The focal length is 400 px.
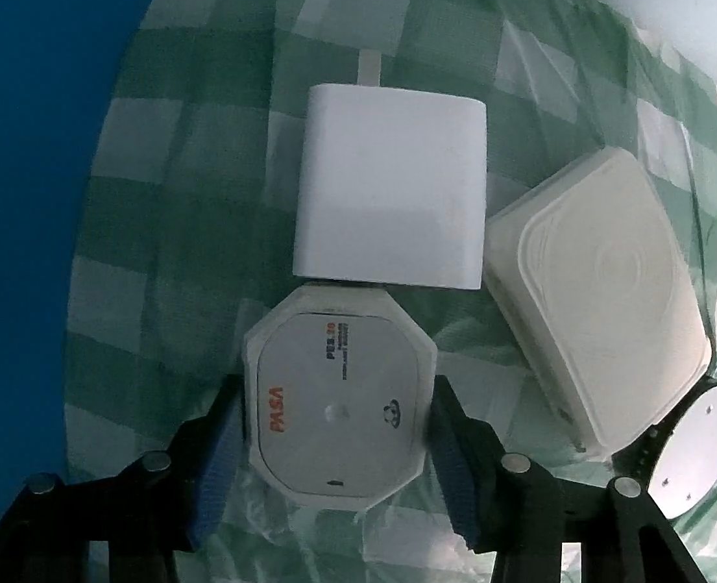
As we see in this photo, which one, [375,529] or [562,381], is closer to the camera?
[562,381]

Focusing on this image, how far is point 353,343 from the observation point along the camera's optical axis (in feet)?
0.33

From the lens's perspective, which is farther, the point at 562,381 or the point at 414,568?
the point at 414,568

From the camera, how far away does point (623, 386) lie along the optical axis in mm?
99

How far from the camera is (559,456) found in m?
0.13

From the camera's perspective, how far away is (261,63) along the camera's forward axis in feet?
0.37

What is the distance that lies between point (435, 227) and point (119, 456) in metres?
0.14

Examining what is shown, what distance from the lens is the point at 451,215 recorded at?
95 millimetres

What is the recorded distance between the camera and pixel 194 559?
0.418 feet

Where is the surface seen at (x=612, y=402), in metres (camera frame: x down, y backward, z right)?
(0.033, -0.100, 0.077)

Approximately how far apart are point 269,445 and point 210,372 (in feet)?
0.12

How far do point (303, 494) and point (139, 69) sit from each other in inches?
5.98

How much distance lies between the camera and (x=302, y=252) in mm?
94

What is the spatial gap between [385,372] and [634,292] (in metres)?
0.08

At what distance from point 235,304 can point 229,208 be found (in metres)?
0.03

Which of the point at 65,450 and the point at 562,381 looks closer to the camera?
the point at 562,381

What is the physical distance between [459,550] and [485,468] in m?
0.09

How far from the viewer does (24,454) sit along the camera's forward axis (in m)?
0.10

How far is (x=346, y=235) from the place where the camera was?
0.308 ft

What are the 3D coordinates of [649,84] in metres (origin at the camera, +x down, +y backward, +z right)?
(-0.086, -0.116, 0.123)

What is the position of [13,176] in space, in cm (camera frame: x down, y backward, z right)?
(-3.2, -7.7, -9.6)
